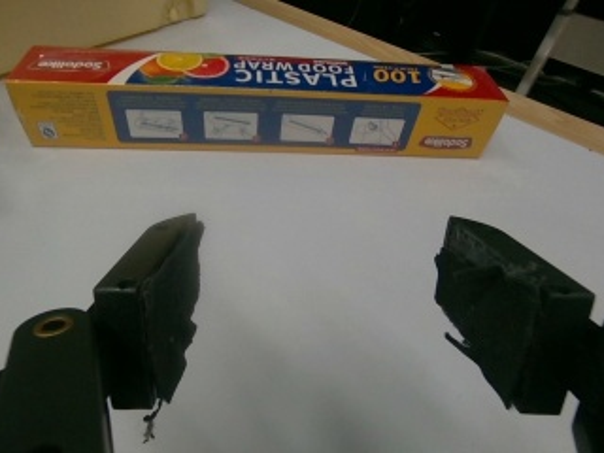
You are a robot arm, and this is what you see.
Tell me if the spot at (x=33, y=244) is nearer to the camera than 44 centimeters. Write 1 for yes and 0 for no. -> 1
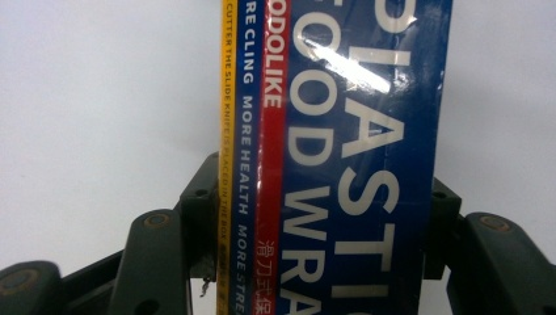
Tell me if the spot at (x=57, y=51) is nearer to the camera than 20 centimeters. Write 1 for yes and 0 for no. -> 1
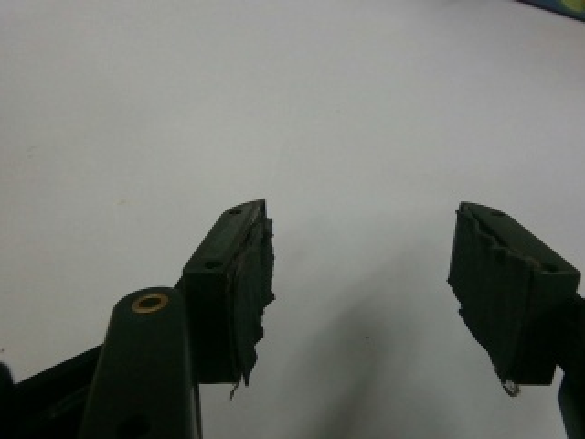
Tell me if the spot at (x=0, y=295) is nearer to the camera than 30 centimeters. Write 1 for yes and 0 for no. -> 1
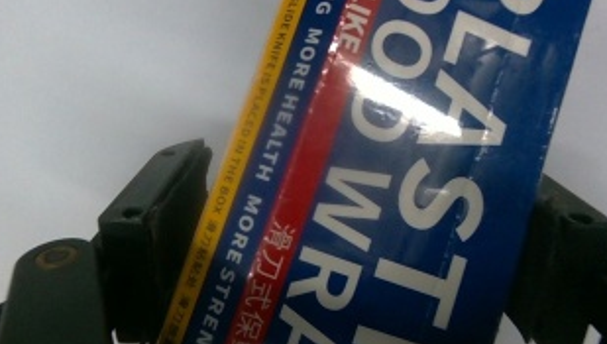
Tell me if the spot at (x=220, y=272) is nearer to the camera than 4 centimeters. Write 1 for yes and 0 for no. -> 0
